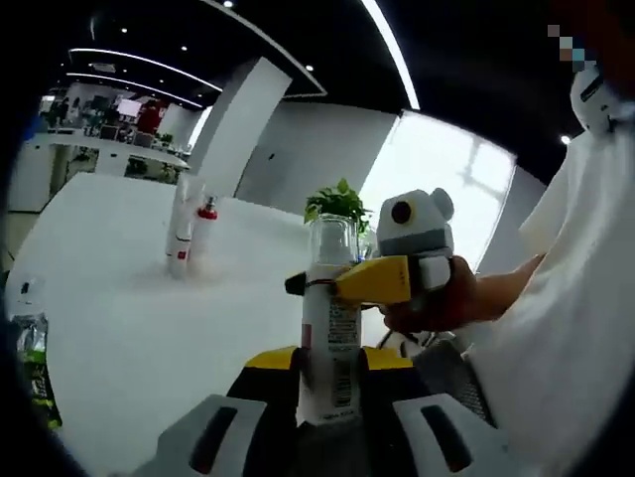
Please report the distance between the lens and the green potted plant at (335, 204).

The green potted plant at (335, 204) has a depth from the camera of 1.13 meters.

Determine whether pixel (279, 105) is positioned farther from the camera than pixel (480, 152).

yes

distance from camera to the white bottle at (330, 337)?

The camera is separated from the white bottle at (330, 337) by 0.10 meters.

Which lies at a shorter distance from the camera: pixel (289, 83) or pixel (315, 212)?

Comparing how far pixel (289, 83) and pixel (315, 212) are from the camera, the nearer is pixel (315, 212).

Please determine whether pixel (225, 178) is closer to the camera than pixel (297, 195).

yes

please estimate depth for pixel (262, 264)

Relative to the camera, pixel (262, 264) sits at a depth of 0.56 meters.

